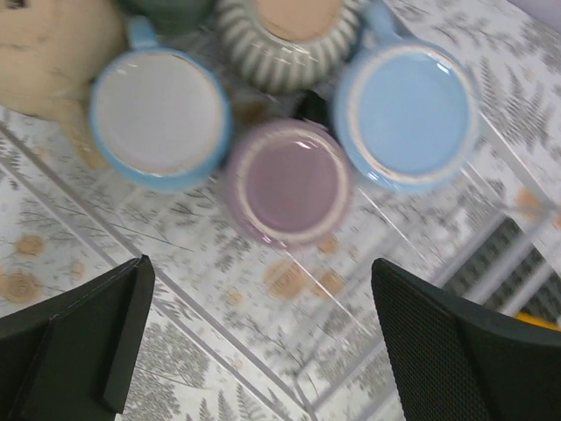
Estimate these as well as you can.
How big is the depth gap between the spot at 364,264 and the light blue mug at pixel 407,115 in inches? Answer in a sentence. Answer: Depth difference is 5.4in.
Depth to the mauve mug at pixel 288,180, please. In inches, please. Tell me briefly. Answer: Estimated at 9.2in.
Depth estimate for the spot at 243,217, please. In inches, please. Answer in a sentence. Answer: Its depth is about 9.1in.
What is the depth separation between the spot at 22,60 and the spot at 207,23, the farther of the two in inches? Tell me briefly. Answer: 5.6in behind.
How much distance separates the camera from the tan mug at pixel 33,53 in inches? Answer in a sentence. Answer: It's roughly 8.0in from the lens.
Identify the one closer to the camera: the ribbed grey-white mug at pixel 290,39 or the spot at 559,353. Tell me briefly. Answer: The spot at 559,353.
